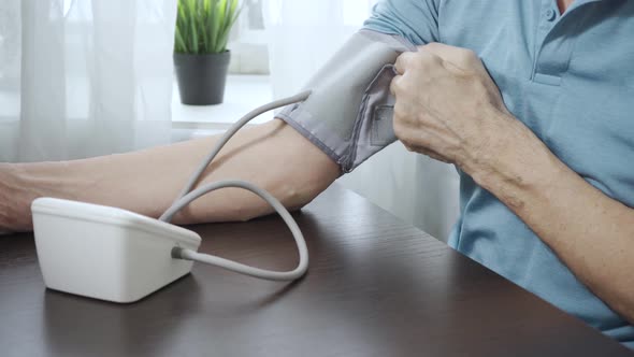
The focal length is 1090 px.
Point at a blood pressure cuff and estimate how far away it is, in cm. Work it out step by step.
Position in the image: (351, 100)
Edge pixels: (326, 153), (384, 33)
Size in pixels = sqrt((384 - 326)**2 + (153 - 33)**2) = 133 px
Actual size ~ 13.3 cm
Distance from the camera = focal length * actual size / size in pixels = 1090 * 13.3 / 133 = 109.0 cm
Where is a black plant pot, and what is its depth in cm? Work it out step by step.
Position in the image: (202, 77)
Edge pixels: (186, 103), (226, 51)
Size in pixels = sqrt((226 - 186)**2 + (103 - 51)**2) = 66 px
Actual size ~ 10.0 cm
Distance from the camera = focal length * actual size / size in pixels = 1090 * 10.0 / 66 = 165.2 cm
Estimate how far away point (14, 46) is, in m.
1.462
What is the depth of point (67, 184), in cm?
106.6
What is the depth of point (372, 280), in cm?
92.4
